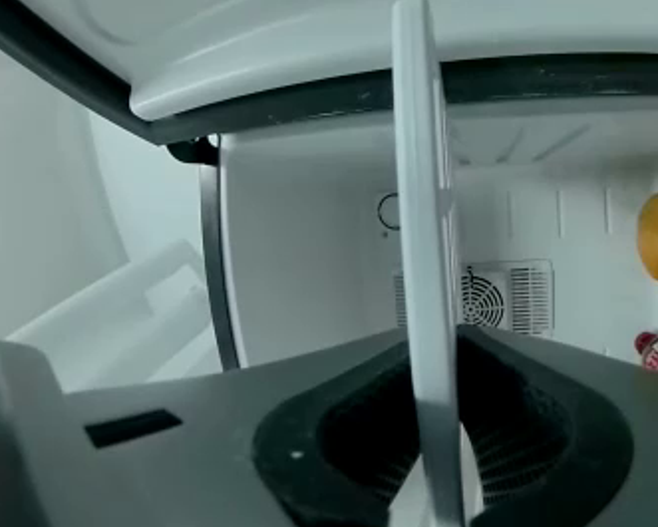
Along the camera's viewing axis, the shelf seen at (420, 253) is 2.9 inches out.
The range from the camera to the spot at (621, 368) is 2.1 inches.
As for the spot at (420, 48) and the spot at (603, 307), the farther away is the spot at (603, 307).
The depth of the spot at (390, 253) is 13.6 inches.
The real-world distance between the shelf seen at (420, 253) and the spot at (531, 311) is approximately 11.9 inches.
